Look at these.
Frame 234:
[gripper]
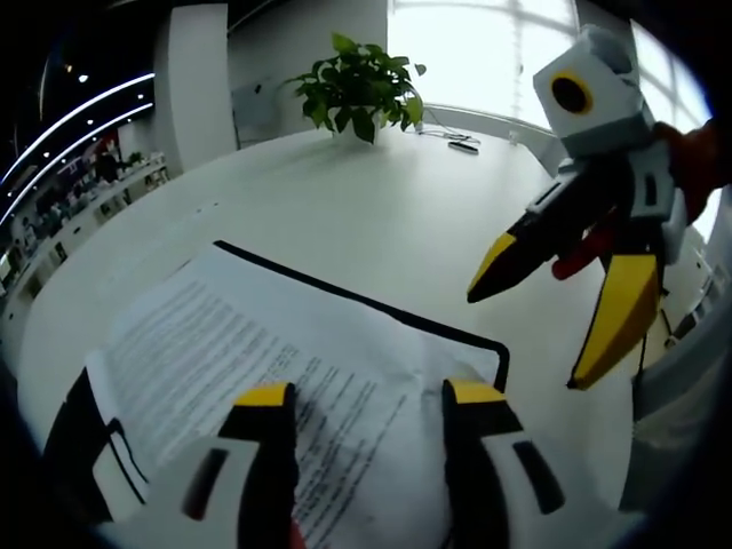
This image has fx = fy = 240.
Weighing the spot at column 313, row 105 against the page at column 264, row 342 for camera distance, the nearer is the page at column 264, row 342.
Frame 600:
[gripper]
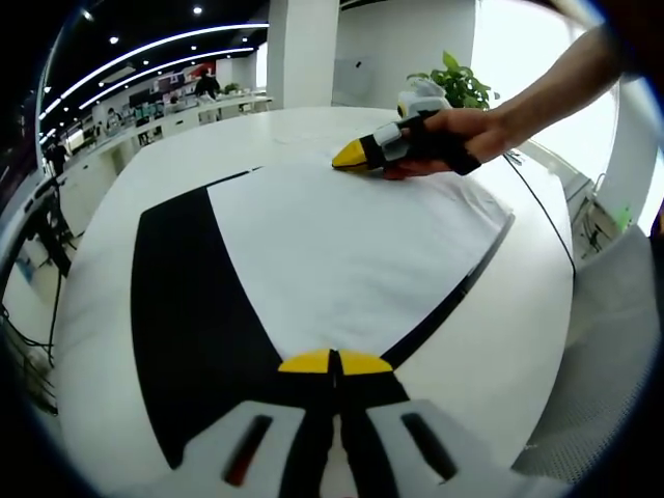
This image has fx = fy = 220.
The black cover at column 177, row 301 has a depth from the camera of 13.5 centimeters.
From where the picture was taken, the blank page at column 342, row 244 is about 18.9 centimeters away.
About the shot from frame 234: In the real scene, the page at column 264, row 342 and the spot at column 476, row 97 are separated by 233.6 centimeters, point to point.
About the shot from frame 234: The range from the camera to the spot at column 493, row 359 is 13.1 centimeters.
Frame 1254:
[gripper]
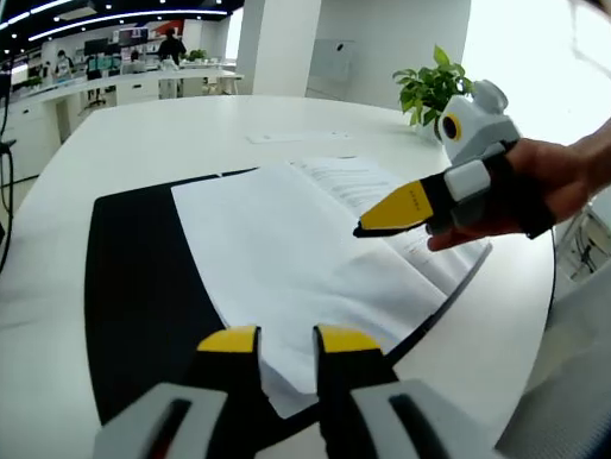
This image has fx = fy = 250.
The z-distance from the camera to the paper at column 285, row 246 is 24.4 centimeters.
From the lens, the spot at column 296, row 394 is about 13.4 centimeters away.
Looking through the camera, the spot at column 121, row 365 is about 11.6 centimeters away.
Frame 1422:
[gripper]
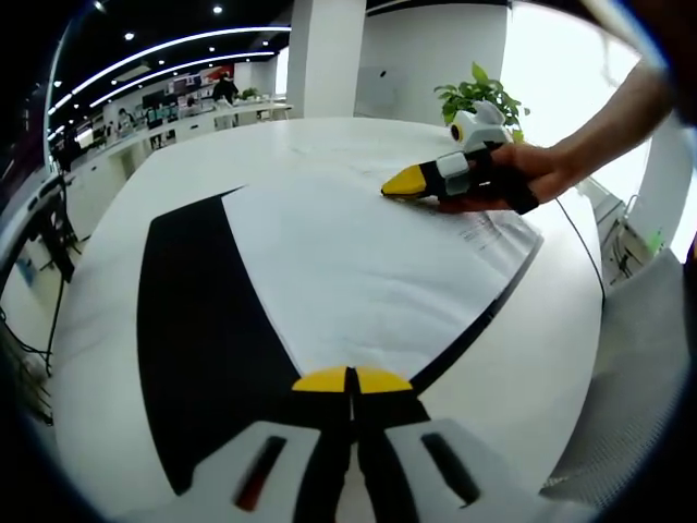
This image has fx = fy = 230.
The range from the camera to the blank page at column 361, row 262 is 18.8 centimeters.
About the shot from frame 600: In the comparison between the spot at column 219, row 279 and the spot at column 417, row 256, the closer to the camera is the spot at column 219, row 279.
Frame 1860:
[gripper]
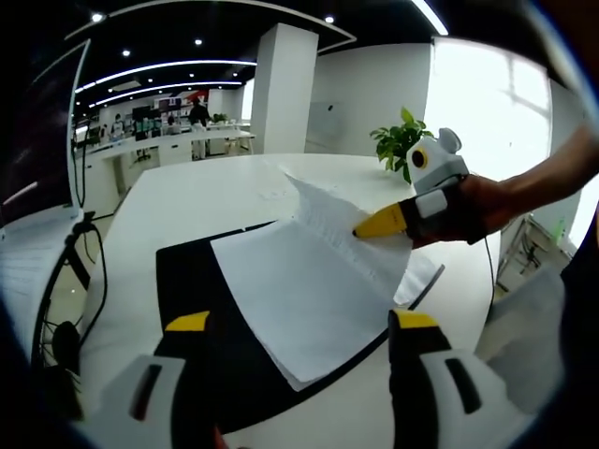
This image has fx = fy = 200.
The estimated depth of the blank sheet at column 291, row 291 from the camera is 26.5 centimeters.
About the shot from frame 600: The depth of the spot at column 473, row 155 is 20.5 centimeters.
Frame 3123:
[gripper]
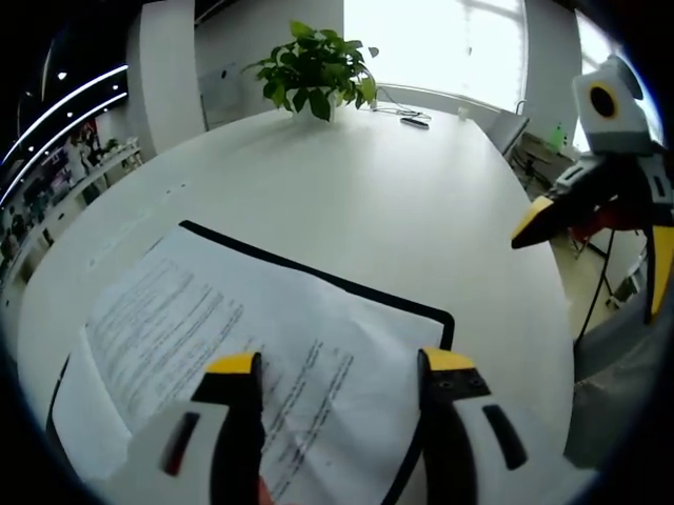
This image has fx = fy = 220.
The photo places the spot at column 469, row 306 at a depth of 15.1 centimeters.
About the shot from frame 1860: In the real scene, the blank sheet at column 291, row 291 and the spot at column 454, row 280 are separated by 33.1 centimeters, point to point.
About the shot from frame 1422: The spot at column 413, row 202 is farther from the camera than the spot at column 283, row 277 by 10.3 centimeters.
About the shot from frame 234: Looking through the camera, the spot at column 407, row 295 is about 18.6 centimeters away.
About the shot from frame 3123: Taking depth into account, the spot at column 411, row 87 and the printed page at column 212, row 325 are 229.4 centimeters apart.
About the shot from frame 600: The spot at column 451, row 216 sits 22.7 centimeters from the camera.
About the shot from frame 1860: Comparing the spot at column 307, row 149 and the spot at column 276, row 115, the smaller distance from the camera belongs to the spot at column 276, row 115.
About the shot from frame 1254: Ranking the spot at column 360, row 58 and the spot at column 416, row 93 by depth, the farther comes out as the spot at column 360, row 58.
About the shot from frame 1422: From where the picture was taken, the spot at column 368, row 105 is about 293.2 centimeters away.
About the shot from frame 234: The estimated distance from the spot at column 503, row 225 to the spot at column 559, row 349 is 18.8 centimeters.
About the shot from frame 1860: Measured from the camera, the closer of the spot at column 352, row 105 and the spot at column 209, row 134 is the spot at column 209, row 134.
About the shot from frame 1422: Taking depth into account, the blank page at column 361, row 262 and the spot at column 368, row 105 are 366.3 centimeters apart.
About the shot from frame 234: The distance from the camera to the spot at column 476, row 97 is 152.2 centimeters.
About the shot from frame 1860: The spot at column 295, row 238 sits 37.1 centimeters from the camera.
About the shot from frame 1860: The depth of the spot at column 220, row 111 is 589.1 centimeters.
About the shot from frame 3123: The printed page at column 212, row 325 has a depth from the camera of 13.2 centimeters.
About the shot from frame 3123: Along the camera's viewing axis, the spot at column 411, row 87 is 157.9 centimeters out.
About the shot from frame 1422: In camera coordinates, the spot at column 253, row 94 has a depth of 398.0 centimeters.
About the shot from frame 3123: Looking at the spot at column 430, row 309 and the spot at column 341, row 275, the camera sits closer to the spot at column 430, row 309.
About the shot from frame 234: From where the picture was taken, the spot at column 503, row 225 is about 27.6 centimeters away.
